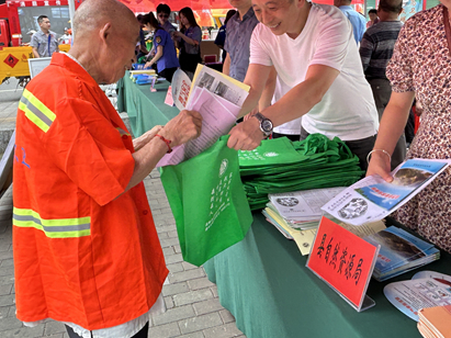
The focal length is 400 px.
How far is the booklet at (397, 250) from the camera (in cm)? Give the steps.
Edges: (372, 276), (439, 250)
Actual span ≈ 19.7 cm
Span in pixels = √((439 - 372)² + (276 - 250)²) = 72 px
Distance from the camera = focal length · actual span / span in pixels = 400 · 19.7 / 72 = 109.4 cm
